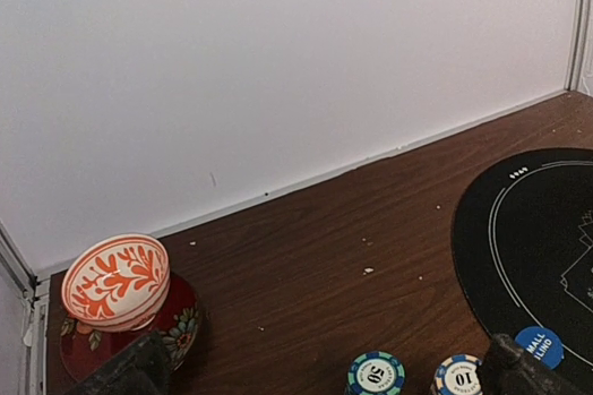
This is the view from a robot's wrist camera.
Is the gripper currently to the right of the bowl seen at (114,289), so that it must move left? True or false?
True.

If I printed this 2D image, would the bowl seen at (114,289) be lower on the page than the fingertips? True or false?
False.

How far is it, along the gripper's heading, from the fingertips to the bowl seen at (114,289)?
194 millimeters.

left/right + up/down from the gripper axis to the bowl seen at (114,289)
Left by 217 millimeters and down by 172 millimeters.

